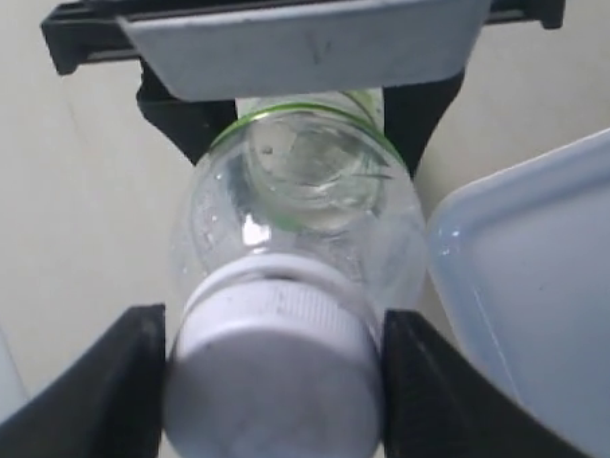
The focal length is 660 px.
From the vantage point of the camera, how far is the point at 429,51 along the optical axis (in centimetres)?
13.8

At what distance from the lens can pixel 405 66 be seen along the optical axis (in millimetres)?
142

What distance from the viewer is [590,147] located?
0.957 ft

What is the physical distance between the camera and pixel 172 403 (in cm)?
10.6

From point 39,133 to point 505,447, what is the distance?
419mm

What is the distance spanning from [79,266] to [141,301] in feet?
0.165

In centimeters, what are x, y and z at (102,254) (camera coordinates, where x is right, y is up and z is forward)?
(-13.0, -1.6, 42.1)

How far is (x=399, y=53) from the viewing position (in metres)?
0.138

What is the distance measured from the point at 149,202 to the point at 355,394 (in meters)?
0.320

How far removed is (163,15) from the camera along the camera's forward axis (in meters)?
0.130

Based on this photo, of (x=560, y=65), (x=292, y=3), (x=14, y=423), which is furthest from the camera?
(x=560, y=65)

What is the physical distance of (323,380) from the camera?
0.092 m

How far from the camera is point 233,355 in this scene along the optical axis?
0.103 m

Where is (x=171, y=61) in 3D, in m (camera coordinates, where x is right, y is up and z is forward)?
(-0.029, 0.036, 0.139)

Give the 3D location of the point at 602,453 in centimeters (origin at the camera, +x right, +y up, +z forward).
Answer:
(12.8, -9.6, 30.3)

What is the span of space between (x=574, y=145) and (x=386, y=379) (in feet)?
0.709

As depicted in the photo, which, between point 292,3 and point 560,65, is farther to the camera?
point 560,65

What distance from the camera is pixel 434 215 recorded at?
0.319m

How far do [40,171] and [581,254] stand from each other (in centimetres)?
33.2

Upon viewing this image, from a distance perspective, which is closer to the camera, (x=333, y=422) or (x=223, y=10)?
(x=333, y=422)

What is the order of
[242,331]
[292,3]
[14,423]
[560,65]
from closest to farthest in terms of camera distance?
[14,423], [242,331], [292,3], [560,65]

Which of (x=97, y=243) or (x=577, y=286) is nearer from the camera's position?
(x=577, y=286)

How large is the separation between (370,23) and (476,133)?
0.190m
